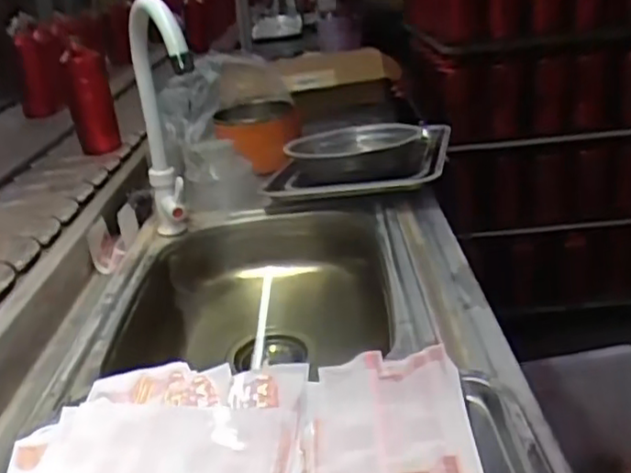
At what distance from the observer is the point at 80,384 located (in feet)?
1.978

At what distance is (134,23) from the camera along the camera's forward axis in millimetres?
738

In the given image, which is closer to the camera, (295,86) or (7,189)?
(7,189)

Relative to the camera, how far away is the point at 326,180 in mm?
972

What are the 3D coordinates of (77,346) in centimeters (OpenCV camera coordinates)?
(-23.4, 10.8, 64.8)

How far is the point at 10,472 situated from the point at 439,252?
0.491 m

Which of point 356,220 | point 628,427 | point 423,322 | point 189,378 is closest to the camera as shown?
point 189,378

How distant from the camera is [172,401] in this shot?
52.7cm

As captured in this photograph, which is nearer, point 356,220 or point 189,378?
point 189,378

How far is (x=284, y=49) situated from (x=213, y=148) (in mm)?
1792

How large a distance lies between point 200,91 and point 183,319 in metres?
0.403

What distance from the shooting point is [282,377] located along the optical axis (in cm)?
52.9

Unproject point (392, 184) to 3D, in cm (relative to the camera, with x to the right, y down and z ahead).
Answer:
(10.3, -6.9, 87.9)

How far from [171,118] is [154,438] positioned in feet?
2.154

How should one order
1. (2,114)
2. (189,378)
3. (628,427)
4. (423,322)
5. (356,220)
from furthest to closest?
(2,114), (628,427), (356,220), (423,322), (189,378)

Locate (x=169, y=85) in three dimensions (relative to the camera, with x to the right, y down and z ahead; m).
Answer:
(-0.238, -0.245, 1.071)

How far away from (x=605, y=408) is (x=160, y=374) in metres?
1.020

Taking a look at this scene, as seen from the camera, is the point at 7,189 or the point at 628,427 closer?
the point at 7,189

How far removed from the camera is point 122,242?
0.929m

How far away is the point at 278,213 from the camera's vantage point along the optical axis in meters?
0.932

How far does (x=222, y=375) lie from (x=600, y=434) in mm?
1006

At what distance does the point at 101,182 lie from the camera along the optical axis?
3.487ft

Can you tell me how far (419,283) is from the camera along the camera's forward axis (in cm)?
71.5
